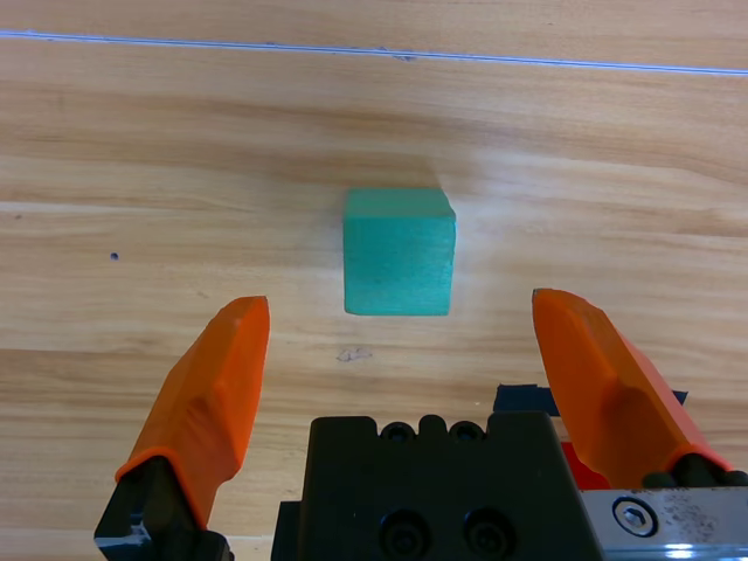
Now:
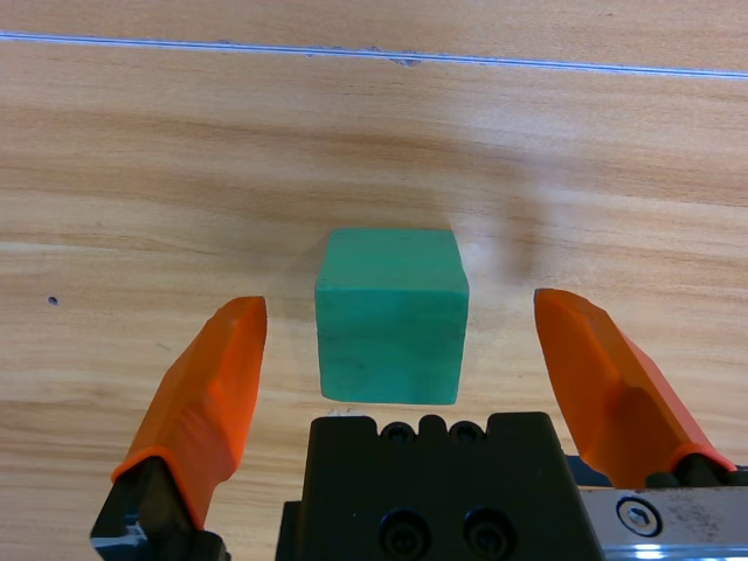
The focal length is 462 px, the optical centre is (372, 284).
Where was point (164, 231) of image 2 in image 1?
[212, 194]
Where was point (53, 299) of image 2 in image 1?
[114, 255]
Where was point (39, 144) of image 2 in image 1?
[118, 123]
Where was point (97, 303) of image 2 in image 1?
[151, 258]
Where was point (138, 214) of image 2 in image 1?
[192, 180]
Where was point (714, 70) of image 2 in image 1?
[626, 64]
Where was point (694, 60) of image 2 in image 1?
[612, 56]
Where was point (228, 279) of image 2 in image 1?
[262, 234]
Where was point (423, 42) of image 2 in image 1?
[417, 43]
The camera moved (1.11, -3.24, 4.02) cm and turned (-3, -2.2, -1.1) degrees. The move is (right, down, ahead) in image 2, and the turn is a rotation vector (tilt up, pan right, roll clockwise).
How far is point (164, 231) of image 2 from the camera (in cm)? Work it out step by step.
In image 1: (212, 194)
Lens distortion: small
With the camera's turn undone = (212, 194) rotated by (3, 2.2, 1.1) degrees = (232, 167)
Shift in x = 232 - 164 = 68 px
Pixels from centre = 232 - 372 = -140 px
Depth = (focal length * move right - pixels from centre * move ahead) / shift = (462 * 1.11 - (-140) * 4.02) / 68 = (512.82 - (-562.8)) / 68 = 1075.62 / 68 = 15.8 cm
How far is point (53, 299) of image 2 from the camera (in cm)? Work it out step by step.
In image 1: (114, 255)
Lens distortion: small
With the camera's turn undone = (114, 255) rotated by (3, 2.2, 1.1) degrees = (136, 227)
Shift in x = 136 - 53 = 83 px
Pixels from centre = 136 - 372 = -236 px
Depth = (focal length * move right - pixels from centre * move ahead) / shift = (462 * 1.11 - (-236) * 4.02) / 83 = (512.82 - (-948.72)) / 83 = 1461.54 / 83 = 17.6 cm
